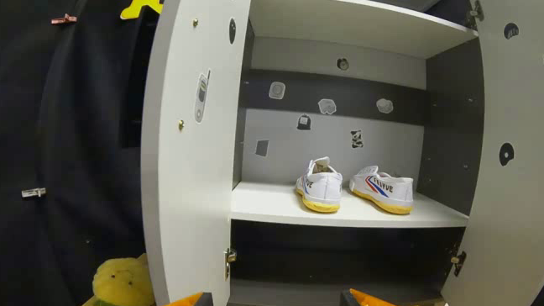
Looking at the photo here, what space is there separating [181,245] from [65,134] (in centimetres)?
85.7

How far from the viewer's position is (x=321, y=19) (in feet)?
1.73

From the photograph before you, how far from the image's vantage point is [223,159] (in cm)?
35.9

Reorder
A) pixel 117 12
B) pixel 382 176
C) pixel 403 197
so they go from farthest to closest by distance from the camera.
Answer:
pixel 117 12 → pixel 382 176 → pixel 403 197

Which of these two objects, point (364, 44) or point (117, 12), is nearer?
point (364, 44)

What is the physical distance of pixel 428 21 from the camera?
0.43 meters

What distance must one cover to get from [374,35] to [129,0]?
0.85 m

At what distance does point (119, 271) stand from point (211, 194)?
43.8 centimetres

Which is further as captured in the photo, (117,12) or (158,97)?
(117,12)

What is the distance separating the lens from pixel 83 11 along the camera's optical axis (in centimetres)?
69.5

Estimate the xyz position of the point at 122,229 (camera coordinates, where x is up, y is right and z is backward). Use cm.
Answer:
(-29.5, -52.3, -79.3)

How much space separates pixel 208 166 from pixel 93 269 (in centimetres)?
95.3

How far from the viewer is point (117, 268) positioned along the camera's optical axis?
50.9 centimetres

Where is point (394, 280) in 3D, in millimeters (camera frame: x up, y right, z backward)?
(-313, 270, -484)

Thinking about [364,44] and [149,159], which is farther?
[364,44]

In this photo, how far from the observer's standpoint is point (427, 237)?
549mm

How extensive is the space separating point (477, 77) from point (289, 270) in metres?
0.64

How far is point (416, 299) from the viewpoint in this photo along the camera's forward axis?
39.9 centimetres

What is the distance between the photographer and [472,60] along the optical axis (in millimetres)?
441

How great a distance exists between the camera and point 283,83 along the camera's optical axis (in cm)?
67.3

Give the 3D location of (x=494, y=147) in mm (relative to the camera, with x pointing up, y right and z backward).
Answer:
(20, 413, -374)

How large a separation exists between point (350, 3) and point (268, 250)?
666 mm

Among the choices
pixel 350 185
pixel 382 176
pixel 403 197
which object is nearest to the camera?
pixel 403 197
